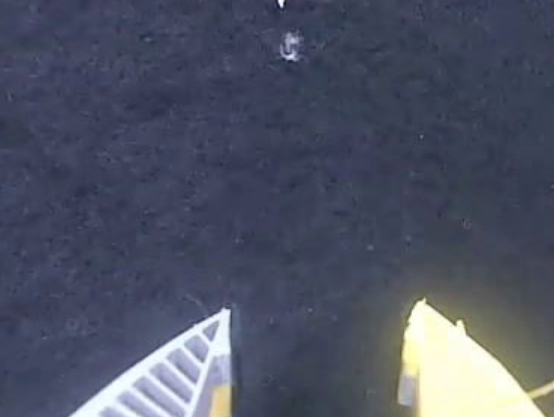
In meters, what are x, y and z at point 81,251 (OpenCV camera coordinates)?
(-0.047, 0.010, 0.167)

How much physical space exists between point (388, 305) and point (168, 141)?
0.242 feet

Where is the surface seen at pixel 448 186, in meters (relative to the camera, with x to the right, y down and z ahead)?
(0.052, -0.007, 0.203)

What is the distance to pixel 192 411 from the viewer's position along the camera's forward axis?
103 mm

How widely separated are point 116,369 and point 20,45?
0.279 feet

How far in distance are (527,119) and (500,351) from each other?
0.08 metres

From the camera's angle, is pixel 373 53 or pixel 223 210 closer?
pixel 223 210

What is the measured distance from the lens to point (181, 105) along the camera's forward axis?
18.7cm

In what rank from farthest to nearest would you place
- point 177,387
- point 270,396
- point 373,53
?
point 373,53
point 270,396
point 177,387

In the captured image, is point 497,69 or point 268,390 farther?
point 497,69

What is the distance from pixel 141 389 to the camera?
0.352 feet

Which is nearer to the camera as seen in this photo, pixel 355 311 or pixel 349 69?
pixel 355 311

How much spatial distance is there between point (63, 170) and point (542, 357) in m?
0.14

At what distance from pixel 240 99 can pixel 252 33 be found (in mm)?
22

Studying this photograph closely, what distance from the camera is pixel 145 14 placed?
0.19m

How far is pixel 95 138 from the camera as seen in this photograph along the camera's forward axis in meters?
0.18

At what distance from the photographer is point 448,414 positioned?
10.0 centimetres

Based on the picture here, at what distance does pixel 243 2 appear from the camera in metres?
0.20

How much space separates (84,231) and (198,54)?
60mm

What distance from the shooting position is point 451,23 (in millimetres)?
224

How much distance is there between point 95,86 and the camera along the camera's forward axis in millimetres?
181

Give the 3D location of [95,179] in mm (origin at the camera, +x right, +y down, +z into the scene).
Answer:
(-45, -7, 173)

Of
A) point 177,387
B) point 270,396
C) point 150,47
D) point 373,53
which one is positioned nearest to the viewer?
point 177,387
